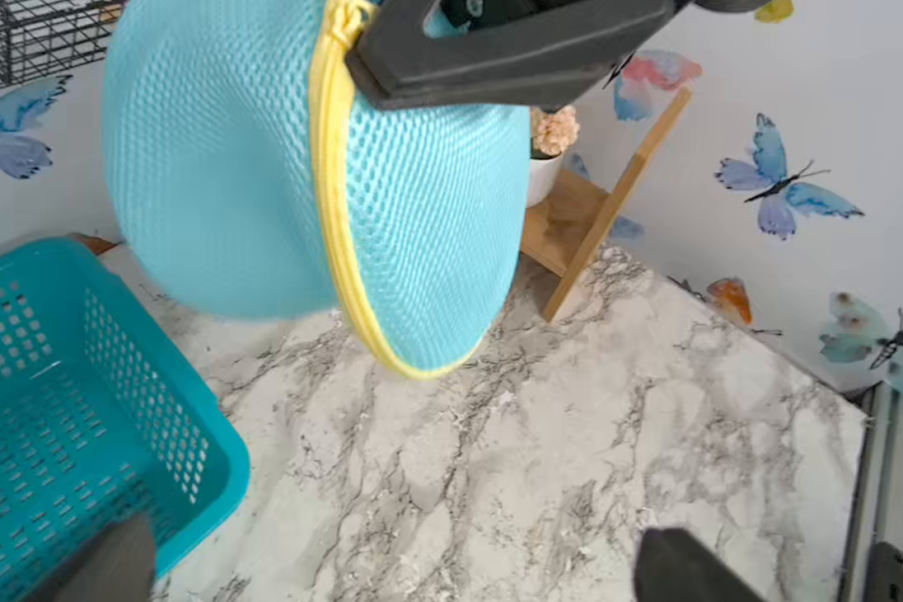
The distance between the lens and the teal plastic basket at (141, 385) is 42 centimetres.
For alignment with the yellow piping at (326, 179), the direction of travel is left.
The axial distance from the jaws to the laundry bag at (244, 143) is 7 centimetres.
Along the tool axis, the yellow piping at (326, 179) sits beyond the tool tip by 5 centimetres.
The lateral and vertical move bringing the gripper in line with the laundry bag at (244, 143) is 4 centimetres to the left and 4 centimetres up.
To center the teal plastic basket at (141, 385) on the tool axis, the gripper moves 19 centimetres to the left and 20 centimetres down.
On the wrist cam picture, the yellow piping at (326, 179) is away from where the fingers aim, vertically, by 4 centimetres up.
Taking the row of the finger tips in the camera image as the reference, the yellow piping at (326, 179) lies above it.
